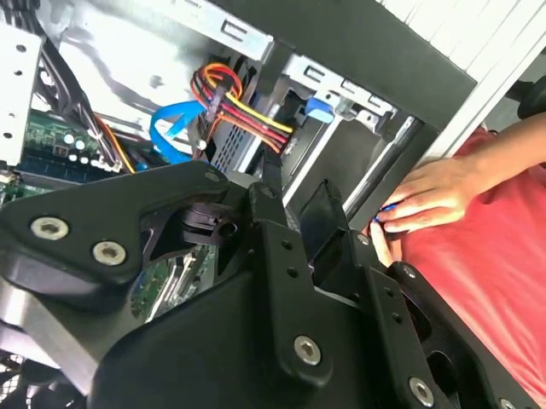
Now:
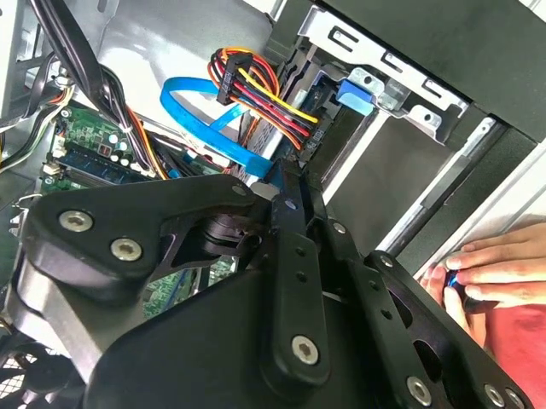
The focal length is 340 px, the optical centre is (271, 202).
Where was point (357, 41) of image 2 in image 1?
[324, 75]
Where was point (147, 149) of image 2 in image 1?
[117, 150]
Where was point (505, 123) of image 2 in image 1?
[421, 121]
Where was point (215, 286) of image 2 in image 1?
on the gripper
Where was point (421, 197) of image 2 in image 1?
[366, 175]
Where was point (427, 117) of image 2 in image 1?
[369, 117]
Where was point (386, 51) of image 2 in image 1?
[343, 80]
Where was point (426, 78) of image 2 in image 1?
[371, 95]
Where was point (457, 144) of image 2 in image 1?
[390, 137]
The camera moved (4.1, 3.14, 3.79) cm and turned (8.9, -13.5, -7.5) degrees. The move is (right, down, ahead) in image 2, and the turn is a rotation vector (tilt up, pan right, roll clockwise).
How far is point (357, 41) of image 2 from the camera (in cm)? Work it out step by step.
Same point in image 1: (324, 75)
Lens distortion: small
With the camera's turn undone = (324, 75) rotated by (-8.9, 13.5, 7.5) degrees = (420, 139)
Disparity in y = 139 - 41 = 98 px
Pixels from centre = 139 - 202 = -63 px
Depth = (focal length * move down - pixels from centre * move ahead) / disparity = (340 * 3.14 - (-63) * 3.79) / 98 = (1067.6 - (-238.77)) / 98 = 1306.37 / 98 = 13.3 cm
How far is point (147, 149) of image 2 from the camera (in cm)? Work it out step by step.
Same point in image 1: (117, 150)
Lens distortion: small
With the camera's turn undone = (117, 150) rotated by (-8.9, 13.5, 7.5) degrees = (211, 192)
Disparity in x = 211 - 147 = 64 px
Pixels from centre = 211 - 271 = -60 px
Depth = (focal length * move right - pixels from centre * move ahead) / disparity = (340 * 4.1 - (-60) * 3.79) / 64 = (1394 - (-227.4)) / 64 = 1621.4 / 64 = 25.3 cm
